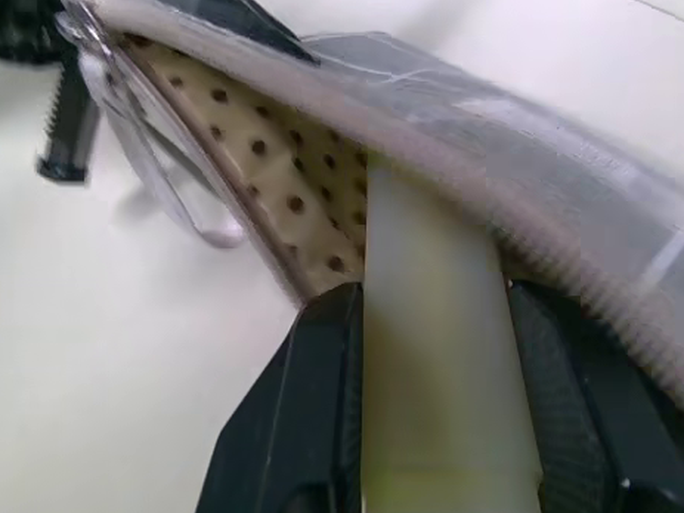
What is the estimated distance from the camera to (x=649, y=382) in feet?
0.216

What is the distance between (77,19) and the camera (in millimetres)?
113

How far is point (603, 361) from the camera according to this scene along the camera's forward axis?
6.8cm

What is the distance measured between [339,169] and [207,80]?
0.031 m

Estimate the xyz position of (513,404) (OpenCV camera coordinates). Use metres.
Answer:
(0.023, 0.020, 0.079)

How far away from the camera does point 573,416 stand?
6.5cm

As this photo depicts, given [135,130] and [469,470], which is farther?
[135,130]

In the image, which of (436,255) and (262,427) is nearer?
(262,427)

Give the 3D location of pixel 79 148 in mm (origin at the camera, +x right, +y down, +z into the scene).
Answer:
(-74, -31, 169)

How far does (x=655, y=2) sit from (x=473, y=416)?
0.227m

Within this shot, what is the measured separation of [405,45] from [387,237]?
16.1 centimetres

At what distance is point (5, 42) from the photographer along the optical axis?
0.434ft

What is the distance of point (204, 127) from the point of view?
0.111 m

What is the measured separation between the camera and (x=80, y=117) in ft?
0.534

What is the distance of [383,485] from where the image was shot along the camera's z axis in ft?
0.242

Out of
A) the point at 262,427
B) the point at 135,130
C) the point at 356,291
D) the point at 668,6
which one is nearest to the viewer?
the point at 262,427

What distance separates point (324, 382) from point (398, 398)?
0.049 ft
